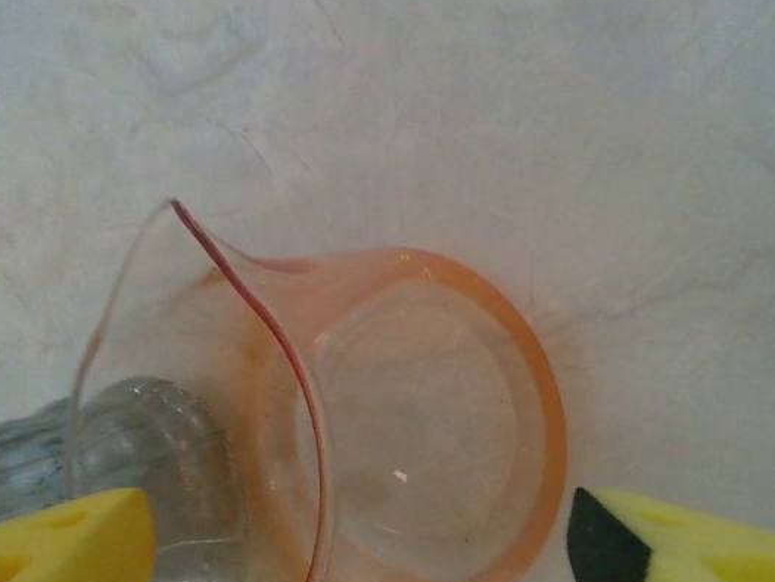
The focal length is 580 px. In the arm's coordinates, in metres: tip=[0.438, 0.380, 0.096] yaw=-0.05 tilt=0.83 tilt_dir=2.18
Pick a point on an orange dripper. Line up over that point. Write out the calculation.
Orange dripper: pixel (433, 445)
Going straight down, the gripper lands at: (521, 466)
Gap right in the picture ≈ -0.026 m
Gap up in the picture ≈ 0.005 m
Picture right, in the arm's axes = (cos(yaw), sin(yaw)) = (cos(-0.05), sin(-0.05)) = (0.999, -0.050)
Picture up, in the arm's axes = (-sin(yaw), cos(yaw)) = (0.050, 0.999)
Move = gap right × picture right + gap up × picture up = -0.026 × (0.999, -0.050) + 0.005 × (0.050, 0.999) = (-0.026, 0.006) m
Target = tip + move = (0.438, 0.380) + (-0.026, 0.006) = (0.412, 0.386) m
Distance to move = √((-0.026)² + 0.006²) = 0.027 m
Lined up before moving (within 0.02 m)? 0.027 ≥ 0.02, so no
